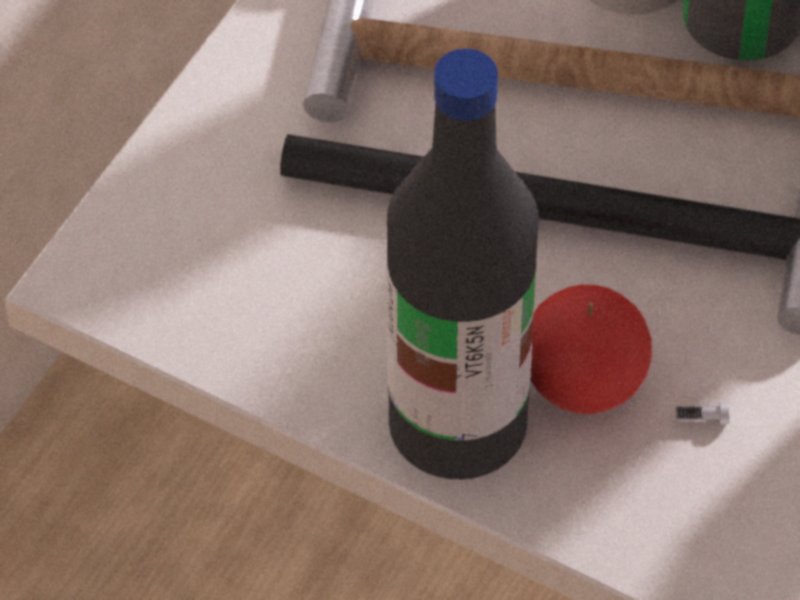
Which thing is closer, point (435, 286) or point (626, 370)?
point (435, 286)

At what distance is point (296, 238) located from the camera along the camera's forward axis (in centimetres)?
183.5

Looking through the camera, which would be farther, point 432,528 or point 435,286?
point 432,528

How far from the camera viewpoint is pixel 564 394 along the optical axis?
172.9 centimetres

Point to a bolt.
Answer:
(705,412)

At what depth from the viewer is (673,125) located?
6.172ft

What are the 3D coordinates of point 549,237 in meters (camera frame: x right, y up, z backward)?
(0.085, 0.036, -1.835)

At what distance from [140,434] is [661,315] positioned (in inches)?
33.39

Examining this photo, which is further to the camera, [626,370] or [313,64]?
[313,64]

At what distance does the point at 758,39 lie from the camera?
1.886 m

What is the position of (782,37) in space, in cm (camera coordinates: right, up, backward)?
(22.4, 15.4, -189.4)

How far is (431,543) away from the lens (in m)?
2.511

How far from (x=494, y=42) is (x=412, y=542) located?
714 mm

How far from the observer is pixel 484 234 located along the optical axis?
1.578 m

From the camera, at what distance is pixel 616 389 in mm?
1728

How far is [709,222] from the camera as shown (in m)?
1.811

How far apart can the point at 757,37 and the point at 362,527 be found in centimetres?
75.4

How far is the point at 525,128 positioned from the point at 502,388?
247 mm
